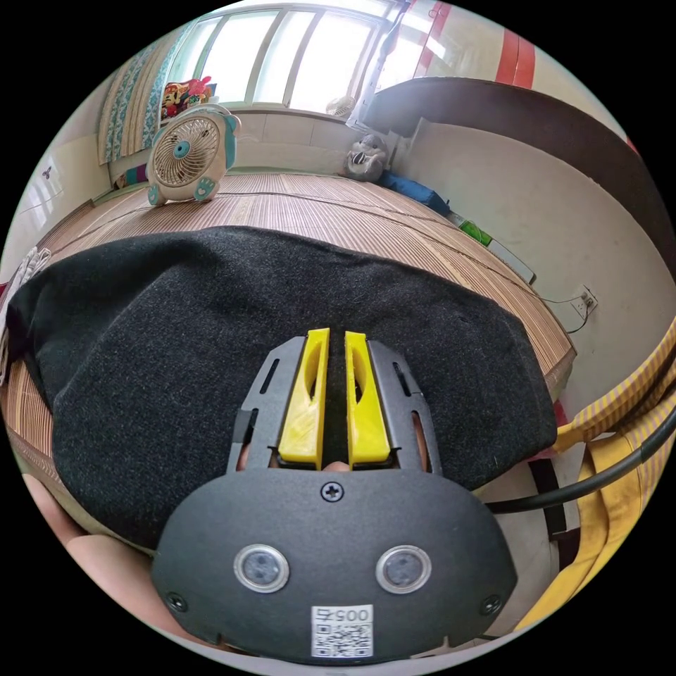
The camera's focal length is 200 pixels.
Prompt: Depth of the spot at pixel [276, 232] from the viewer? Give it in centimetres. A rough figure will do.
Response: About 26 centimetres.

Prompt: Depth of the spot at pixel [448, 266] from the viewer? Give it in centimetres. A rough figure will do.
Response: About 39 centimetres.

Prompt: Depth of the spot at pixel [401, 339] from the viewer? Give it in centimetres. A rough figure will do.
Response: About 20 centimetres.

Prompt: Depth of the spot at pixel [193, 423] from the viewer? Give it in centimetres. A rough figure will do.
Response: About 11 centimetres.

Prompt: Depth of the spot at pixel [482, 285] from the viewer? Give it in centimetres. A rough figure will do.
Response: About 39 centimetres.

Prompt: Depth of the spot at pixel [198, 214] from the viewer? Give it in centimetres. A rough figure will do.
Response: About 35 centimetres.

